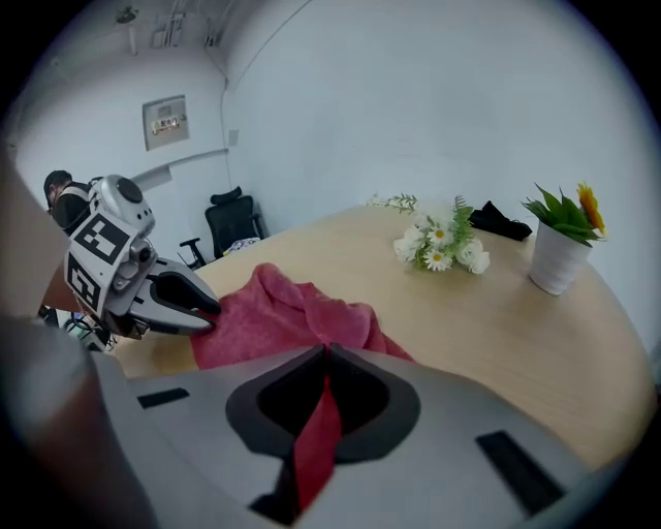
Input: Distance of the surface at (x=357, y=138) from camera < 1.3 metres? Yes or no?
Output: yes
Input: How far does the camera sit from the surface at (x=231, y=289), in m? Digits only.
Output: 0.25
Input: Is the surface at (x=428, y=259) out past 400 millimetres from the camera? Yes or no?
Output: no
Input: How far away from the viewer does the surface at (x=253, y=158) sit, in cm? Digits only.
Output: 116
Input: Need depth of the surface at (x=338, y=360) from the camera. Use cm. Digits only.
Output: 9
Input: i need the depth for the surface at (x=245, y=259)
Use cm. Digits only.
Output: 35
